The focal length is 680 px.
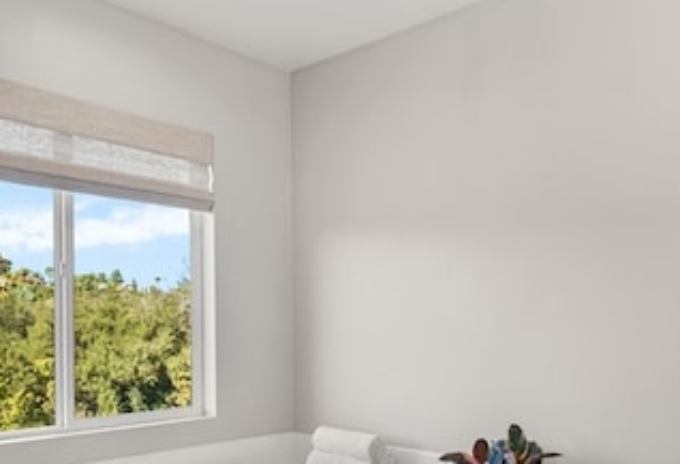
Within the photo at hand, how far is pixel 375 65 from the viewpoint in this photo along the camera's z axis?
11.9ft

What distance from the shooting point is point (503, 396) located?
2.92 meters

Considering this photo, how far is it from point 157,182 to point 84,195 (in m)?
0.34

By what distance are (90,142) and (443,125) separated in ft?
5.28

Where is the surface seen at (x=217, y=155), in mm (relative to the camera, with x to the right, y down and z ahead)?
(-635, -384, 3578)

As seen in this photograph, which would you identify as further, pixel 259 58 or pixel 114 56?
pixel 259 58

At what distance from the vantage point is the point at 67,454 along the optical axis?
9.15 ft

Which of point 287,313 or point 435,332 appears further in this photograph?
point 287,313

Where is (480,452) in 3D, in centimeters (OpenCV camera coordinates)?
(56, 88, 262)

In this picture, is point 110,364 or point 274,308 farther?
point 274,308

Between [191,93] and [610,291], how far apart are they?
7.19 feet

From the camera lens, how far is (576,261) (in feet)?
9.10

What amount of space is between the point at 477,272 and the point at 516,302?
24 centimetres

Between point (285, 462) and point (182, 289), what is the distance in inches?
44.0

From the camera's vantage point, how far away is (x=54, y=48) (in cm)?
299

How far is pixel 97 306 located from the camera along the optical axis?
3.11 m

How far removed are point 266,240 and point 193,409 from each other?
39.2 inches

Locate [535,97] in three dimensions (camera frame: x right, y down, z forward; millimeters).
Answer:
(833, -561, 2998)

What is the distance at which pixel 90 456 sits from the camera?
2863 mm

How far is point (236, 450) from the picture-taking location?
342 cm

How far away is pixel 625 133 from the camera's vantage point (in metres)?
2.71
